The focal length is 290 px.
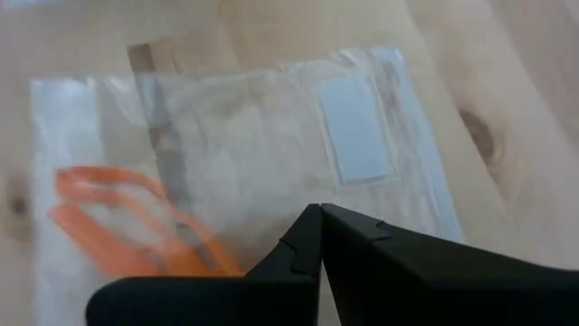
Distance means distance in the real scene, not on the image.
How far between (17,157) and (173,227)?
0.066 metres

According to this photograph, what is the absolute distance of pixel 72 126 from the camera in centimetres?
11.6

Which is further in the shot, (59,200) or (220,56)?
(220,56)

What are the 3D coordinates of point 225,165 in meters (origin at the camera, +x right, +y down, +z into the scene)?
(-0.027, 0.000, 0.118)

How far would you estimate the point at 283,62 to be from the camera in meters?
0.132

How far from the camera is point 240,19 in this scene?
13.5 centimetres

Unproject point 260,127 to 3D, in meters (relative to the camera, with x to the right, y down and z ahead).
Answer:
(-0.013, -0.016, 0.123)

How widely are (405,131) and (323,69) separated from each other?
0.046 metres

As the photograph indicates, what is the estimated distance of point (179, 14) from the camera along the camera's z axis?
5.22 inches

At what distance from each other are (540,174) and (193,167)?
0.501 feet

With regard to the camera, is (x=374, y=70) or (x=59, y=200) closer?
(x=59, y=200)

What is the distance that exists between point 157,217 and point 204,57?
0.071 meters

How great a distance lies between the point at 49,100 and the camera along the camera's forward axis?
0.386 ft

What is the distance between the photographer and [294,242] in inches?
2.85

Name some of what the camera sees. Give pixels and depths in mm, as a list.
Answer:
- white label (356, 127): 128 mm

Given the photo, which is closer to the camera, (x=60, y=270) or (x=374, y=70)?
(x=60, y=270)

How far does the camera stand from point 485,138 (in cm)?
13.3

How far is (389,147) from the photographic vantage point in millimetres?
127
